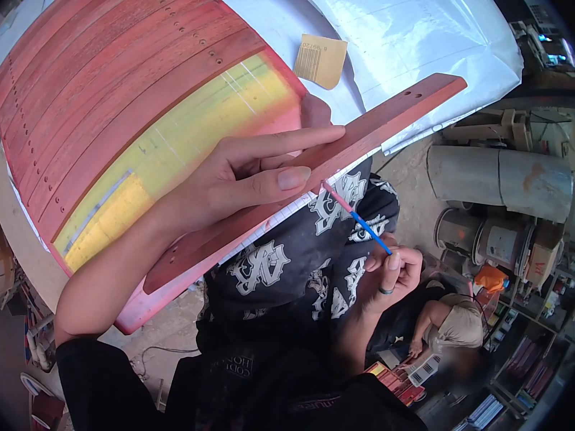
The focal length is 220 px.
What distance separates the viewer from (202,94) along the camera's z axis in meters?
0.205

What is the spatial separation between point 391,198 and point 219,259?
0.467 m

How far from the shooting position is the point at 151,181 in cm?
20.6

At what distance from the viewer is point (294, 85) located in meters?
0.232

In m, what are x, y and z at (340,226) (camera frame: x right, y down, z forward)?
(0.089, 0.019, 0.366)

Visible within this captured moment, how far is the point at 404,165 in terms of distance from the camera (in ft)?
3.773

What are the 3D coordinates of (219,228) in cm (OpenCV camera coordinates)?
(-5.3, 1.0, 16.8)

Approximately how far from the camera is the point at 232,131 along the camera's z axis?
223 mm

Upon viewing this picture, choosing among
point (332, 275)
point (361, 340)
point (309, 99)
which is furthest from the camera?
point (332, 275)

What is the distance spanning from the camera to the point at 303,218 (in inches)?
13.51

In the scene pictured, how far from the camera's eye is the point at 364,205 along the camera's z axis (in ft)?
1.732

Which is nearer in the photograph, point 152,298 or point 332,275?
point 152,298

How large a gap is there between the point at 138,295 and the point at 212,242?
0.516 feet

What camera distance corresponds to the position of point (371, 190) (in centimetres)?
54.8

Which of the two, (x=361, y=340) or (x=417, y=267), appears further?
(x=361, y=340)

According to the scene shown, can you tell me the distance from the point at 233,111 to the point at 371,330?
14.49 inches

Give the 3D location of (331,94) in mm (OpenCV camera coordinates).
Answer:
(60, -158, 256)

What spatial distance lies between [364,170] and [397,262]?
0.176 metres

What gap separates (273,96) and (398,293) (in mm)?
283

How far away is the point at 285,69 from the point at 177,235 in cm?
22.2

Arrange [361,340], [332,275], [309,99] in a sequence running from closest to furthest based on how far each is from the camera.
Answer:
[309,99] < [361,340] < [332,275]

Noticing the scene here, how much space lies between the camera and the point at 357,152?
147 millimetres
